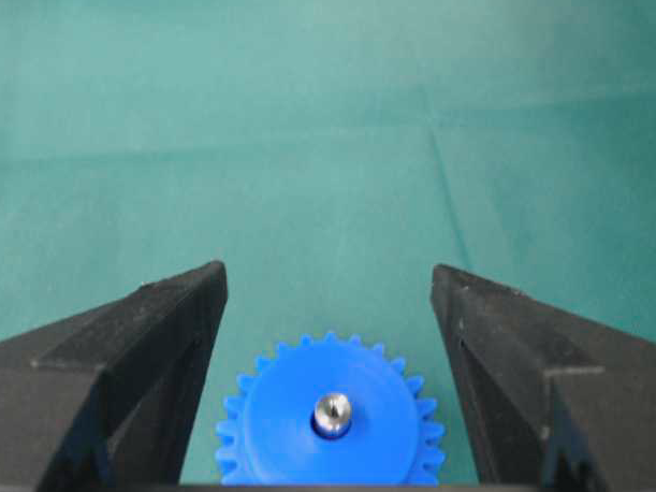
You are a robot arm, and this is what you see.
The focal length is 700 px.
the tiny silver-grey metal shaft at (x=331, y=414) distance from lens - 223 millimetres
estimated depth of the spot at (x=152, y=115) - 364 millimetres
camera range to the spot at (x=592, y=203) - 336 millimetres
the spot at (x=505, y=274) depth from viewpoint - 313 millimetres
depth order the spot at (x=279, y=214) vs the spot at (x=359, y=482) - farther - the spot at (x=279, y=214)
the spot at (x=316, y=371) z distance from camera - 240 millimetres
